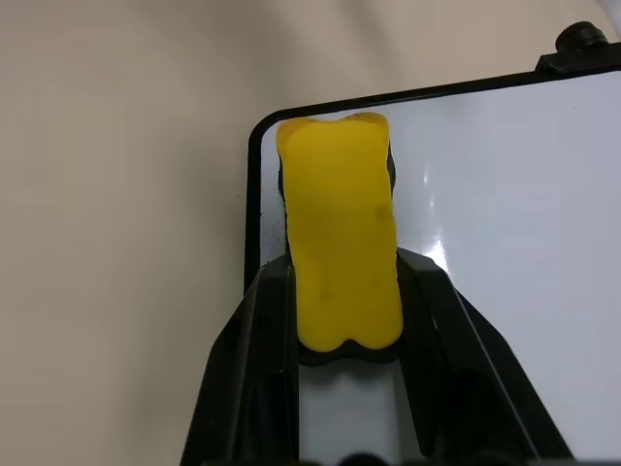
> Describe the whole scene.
A black two-fingered gripper is closed around a yellow whiteboard eraser at the corner of a shiny white board with a black frame. The board lies against a plain beige surface, and a dark knob-like fitting sits on its frame at the top right.
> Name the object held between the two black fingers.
It is a yellow whiteboard eraser with a dark underside.
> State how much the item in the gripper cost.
The photo can't show what the item cost, so I can't tell.
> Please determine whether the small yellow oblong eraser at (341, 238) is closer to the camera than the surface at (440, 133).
yes
